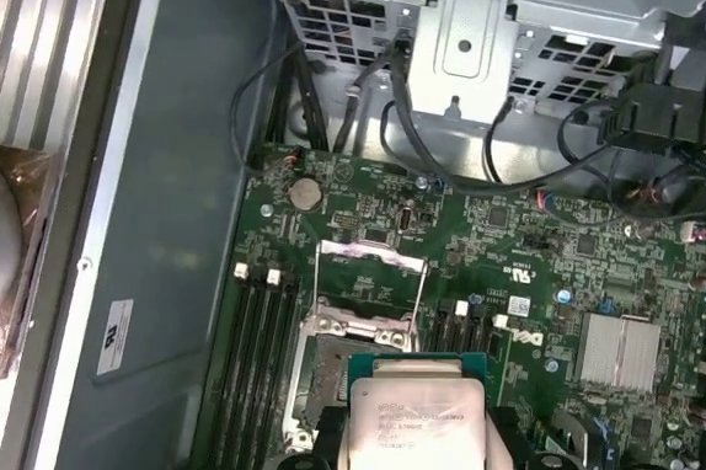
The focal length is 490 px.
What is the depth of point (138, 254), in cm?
19.9
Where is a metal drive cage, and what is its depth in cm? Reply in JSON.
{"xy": [474, 12], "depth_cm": 23.6}
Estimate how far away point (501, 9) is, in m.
0.236
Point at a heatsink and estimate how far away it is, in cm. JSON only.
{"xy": [620, 351], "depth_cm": 29.4}
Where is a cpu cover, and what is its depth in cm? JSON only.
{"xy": [363, 327], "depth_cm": 30.0}
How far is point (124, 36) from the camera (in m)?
0.167
